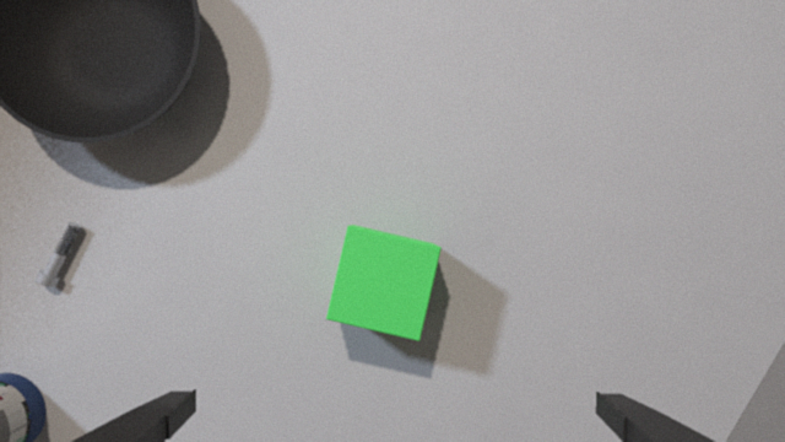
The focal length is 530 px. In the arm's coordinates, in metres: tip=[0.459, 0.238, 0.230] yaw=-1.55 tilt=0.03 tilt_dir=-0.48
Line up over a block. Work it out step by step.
Block: pixel (384, 283)
Going straight down, the gripper lands at: (391, 309)
Gap right in the image ≈ -0.004 m
Gap up in the image ≈ 0.014 m
Image right, in the arm's axes = (cos(yaw), sin(yaw)) = (cos(-1.55), sin(-1.55)) = (0.021, -1.000)
Image up, in the arm's axes = (-sin(yaw), cos(yaw)) = (1.000, 0.021)
Move = gap right × image right + gap up × image up = -0.004 × (0.021, -1.000) + 0.014 × (1.000, 0.021) = (0.014, 0.004) m
New position = tip + move = (0.459, 0.238) + (0.014, 0.004) = (0.473, 0.242) m
Length of the move = √(0.014² + 0.004²) = 0.015 m
Lined up before the move (within 0.02 m)? 0.015 < 0.02, so yes
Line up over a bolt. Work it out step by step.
Bolt: pixel (58, 257)
Going straight down, the gripper lands at: (391, 309)
Gap right in the image ≈ -0.209 m
Gap up in the image ≈ 0.023 m
Image right, in the arm's axes = (cos(yaw), sin(yaw)) = (cos(-1.55), sin(-1.55)) = (0.021, -1.000)
Image up, in the arm's axes = (-sin(yaw), cos(yaw)) = (1.000, 0.021)
Move = gap right × image right + gap up × image up = -0.209 × (0.021, -1.000) + 0.023 × (1.000, 0.021) = (0.019, 0.209) m
New position = tip + move = (0.459, 0.238) + (0.019, 0.209) = (0.478, 0.447) m
Length of the move = √(0.019² + 0.209²) = 0.210 m
Lined up before the move (within 0.02 m)? 0.210 ≥ 0.02, so no
